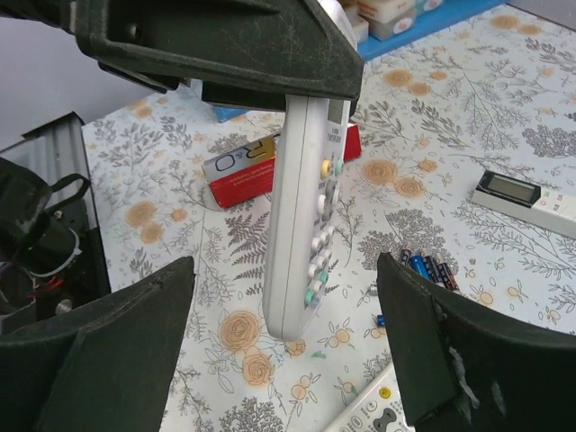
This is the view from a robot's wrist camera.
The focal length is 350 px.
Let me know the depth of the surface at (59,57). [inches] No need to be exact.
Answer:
21 inches
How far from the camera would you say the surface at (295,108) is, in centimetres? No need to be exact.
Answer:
12 centimetres
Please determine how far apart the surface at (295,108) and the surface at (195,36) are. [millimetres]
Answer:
39 millimetres
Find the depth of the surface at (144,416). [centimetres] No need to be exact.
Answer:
10 centimetres
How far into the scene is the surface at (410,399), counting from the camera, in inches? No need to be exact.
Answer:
4 inches
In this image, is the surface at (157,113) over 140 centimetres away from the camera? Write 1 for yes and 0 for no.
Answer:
0
